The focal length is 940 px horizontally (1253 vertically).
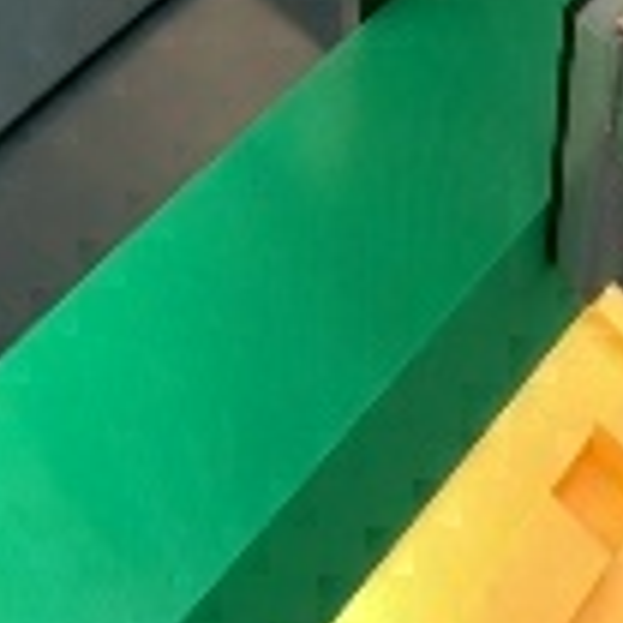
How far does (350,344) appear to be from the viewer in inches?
4.51

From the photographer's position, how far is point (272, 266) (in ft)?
0.40

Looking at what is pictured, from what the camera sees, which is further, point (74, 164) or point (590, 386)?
point (74, 164)

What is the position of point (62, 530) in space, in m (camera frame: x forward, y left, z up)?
(0.108, 0.027, -0.018)

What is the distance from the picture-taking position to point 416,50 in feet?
0.45

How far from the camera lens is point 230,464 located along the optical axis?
109 millimetres

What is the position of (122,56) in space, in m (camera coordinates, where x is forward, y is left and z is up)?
(0.563, 0.107, 0.110)

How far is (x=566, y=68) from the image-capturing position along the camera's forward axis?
0.362 feet

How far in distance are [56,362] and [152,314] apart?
0.040 feet

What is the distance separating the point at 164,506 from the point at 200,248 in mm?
28

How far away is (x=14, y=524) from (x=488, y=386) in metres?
0.06

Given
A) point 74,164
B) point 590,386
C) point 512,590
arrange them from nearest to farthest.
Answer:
point 512,590 → point 590,386 → point 74,164

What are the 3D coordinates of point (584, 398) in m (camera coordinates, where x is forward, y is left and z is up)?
(0.389, -0.117, -0.028)

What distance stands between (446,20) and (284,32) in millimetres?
434

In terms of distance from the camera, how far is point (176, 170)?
523 mm

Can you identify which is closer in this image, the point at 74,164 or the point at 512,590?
the point at 512,590

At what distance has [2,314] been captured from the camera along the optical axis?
1.616 ft

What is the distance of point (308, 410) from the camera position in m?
0.11

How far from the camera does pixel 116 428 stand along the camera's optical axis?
113mm

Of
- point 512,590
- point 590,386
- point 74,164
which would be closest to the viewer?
point 512,590

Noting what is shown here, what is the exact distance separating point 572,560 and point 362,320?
0.26m

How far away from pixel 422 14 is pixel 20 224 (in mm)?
412
